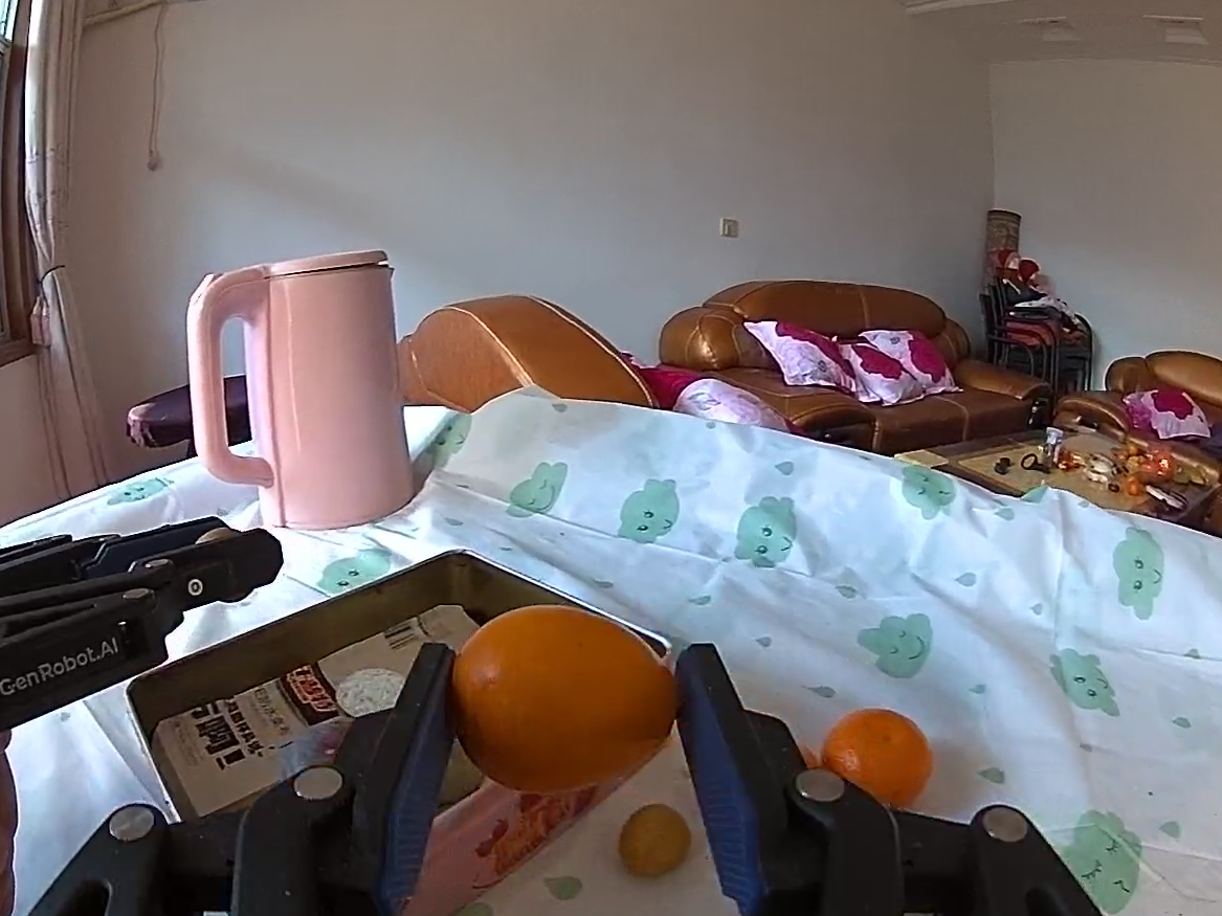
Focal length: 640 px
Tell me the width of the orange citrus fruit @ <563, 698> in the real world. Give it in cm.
Probably around 3.7 cm.

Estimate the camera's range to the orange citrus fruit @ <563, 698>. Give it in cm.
10.0 cm, roughly.

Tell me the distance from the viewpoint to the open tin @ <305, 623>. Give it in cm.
It's about 29.1 cm away.

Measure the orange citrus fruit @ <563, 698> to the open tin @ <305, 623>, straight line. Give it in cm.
I'd say 23.1 cm.

